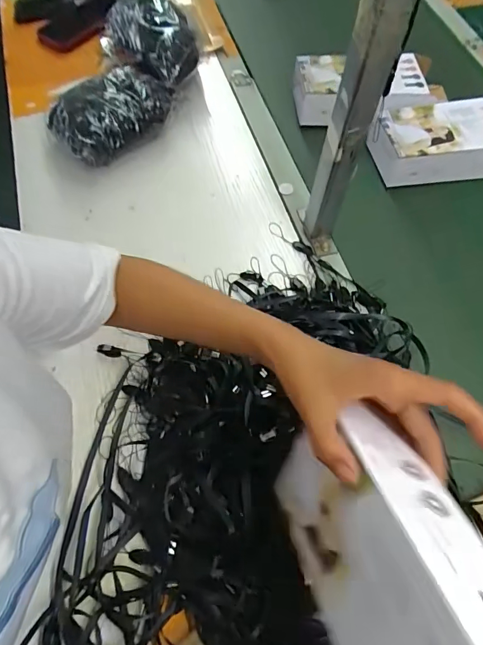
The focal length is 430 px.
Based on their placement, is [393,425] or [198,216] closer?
[393,425]

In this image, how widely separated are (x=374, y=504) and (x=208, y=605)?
21.4 cm

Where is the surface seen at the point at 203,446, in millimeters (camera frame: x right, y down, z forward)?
(-36, 116, 405)

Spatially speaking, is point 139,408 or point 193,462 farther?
point 139,408

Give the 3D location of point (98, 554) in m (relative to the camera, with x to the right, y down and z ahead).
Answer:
(-0.128, 0.208, 0.386)

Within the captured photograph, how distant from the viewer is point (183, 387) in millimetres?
459

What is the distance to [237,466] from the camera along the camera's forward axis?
15.56 inches

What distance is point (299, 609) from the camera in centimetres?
34.7

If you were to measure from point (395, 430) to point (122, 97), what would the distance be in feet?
1.860

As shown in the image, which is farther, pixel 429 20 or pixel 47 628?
pixel 429 20

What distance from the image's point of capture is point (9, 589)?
28.0cm

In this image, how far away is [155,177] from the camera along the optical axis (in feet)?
2.017

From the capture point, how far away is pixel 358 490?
0.811ft

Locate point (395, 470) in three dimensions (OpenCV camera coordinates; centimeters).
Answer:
(9.1, 8.7, 25.4)

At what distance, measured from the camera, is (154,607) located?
1.206 ft

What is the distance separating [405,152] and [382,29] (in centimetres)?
28.6

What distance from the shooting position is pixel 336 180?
47.2 centimetres

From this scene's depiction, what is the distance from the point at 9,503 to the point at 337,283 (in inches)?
15.89

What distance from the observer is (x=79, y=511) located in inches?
16.59

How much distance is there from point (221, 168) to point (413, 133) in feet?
0.911

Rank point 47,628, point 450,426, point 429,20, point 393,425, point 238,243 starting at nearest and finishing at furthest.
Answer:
point 393,425 → point 47,628 → point 450,426 → point 238,243 → point 429,20

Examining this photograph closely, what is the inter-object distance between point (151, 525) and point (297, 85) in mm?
618

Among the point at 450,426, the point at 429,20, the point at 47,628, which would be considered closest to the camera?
the point at 47,628
